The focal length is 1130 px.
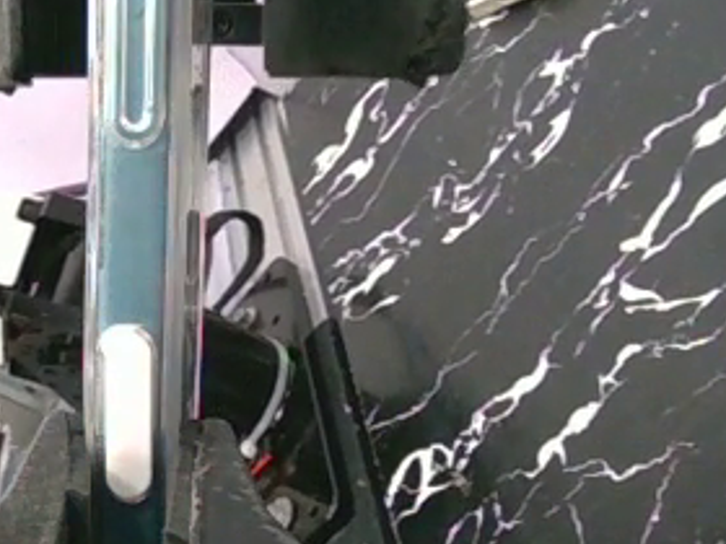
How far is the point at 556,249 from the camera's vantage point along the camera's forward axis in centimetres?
44.1

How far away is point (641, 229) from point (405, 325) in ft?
0.41

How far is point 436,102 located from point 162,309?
1.535 feet

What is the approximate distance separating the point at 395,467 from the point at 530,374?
0.241ft

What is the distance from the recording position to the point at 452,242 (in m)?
0.50

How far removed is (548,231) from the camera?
450mm

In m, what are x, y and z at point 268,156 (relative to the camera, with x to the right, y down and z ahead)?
(-0.063, -0.074, 0.728)

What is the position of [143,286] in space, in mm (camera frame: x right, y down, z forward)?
(-23, 2, 116)

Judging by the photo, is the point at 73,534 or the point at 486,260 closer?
the point at 73,534

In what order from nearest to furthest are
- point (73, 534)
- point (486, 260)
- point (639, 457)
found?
point (73, 534), point (639, 457), point (486, 260)

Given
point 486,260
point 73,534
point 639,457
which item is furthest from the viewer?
point 486,260

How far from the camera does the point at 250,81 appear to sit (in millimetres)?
774

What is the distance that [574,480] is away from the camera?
37.7 centimetres

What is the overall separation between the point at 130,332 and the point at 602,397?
0.947 ft

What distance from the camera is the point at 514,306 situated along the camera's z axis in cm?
44.5

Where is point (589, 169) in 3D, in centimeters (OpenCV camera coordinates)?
(8.5, -3.9, 44.9)

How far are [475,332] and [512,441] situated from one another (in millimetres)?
62

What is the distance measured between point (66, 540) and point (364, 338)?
1.407ft

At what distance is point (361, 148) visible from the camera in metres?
0.62

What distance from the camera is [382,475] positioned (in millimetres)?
460

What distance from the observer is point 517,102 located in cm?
51.3

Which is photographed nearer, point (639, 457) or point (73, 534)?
point (73, 534)
